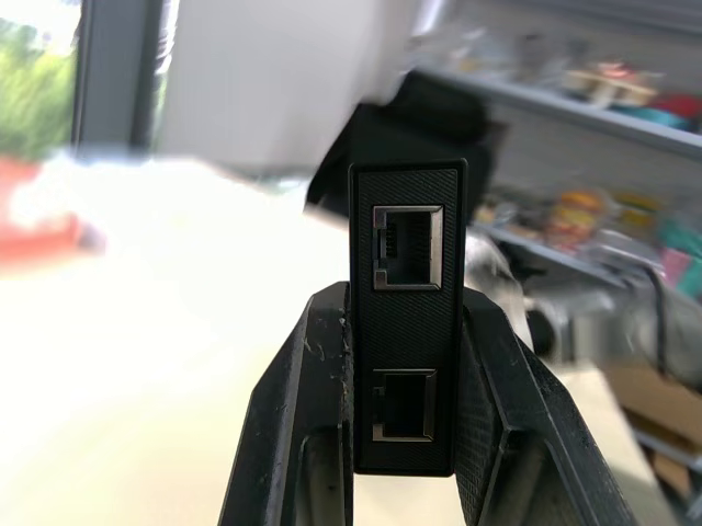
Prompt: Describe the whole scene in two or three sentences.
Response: Two black gripper fingers hold a narrow black device with two metal-framed, Ethernet-style ports facing the camera. Behind it is a bright, pale surface, with a blurry dark object and grey machinery beyond. Cluttered shelves stand on the right, and greenery shows through a window at the upper left.

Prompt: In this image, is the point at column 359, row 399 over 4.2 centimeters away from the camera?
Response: Yes

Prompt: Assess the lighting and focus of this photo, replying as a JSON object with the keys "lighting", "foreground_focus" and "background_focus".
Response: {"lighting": "bright, with the pale surface overexposed", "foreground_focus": "sharp", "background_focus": "blurry"}

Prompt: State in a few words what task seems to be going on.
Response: Holding up a small black device with ports

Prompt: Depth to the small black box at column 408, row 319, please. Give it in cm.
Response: 7.7 centimeters

